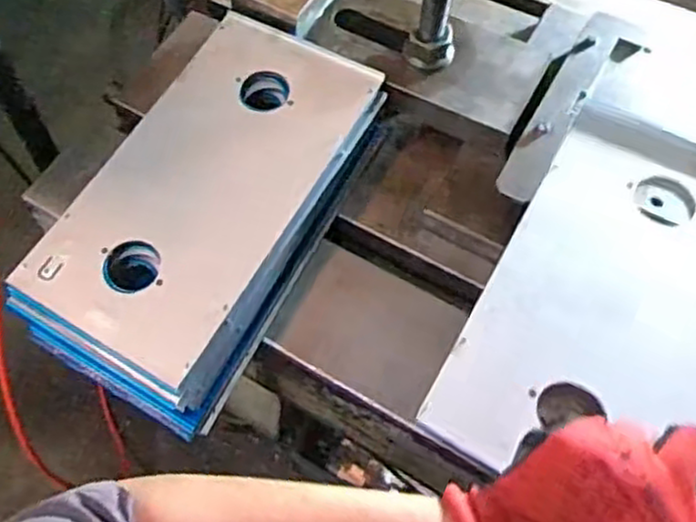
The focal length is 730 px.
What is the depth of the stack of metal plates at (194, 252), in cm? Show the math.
Endpoints: (288, 34), (94, 382)
Real span ≈ 29.8 cm
Span in pixels = sqrt((288 - 94)^2 + (382 - 34)^2) = 398 px
Distance = focal length * real span / span in pixels = 730 * 29.8 / 398 = 54.7 cm
